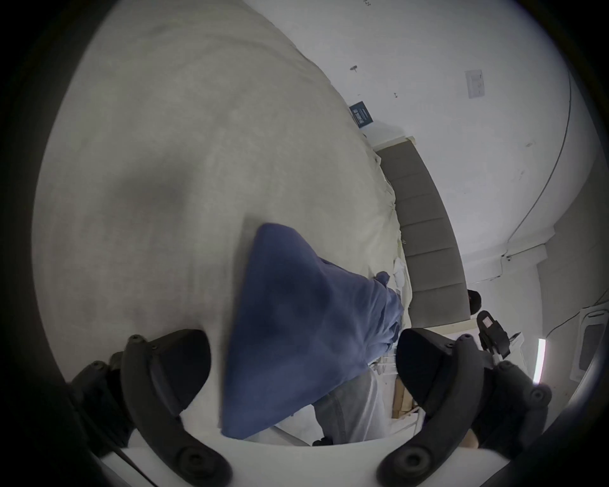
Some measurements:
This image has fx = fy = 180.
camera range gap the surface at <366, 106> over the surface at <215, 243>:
0.74 m
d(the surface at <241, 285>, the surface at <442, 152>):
1.68 m
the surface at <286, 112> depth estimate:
0.21 m
